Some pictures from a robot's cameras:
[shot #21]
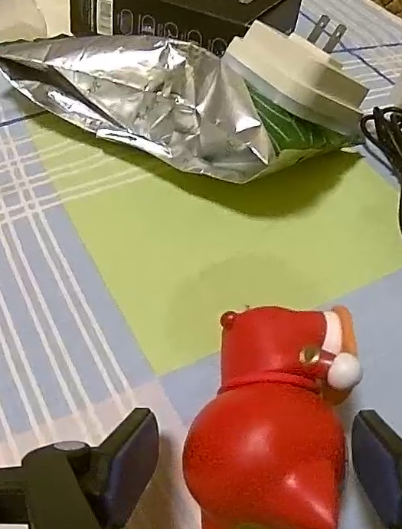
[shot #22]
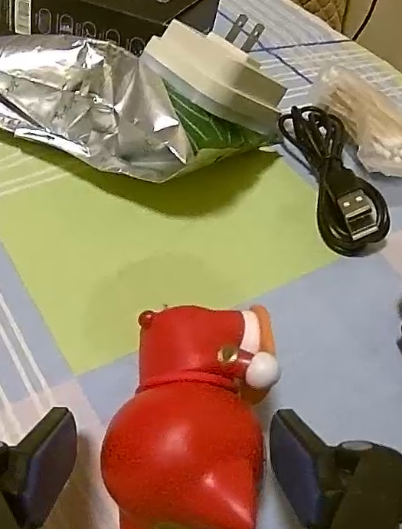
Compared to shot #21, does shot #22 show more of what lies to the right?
Yes
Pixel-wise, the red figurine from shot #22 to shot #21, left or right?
Right
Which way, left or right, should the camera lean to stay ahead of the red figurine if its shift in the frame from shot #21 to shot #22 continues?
Left
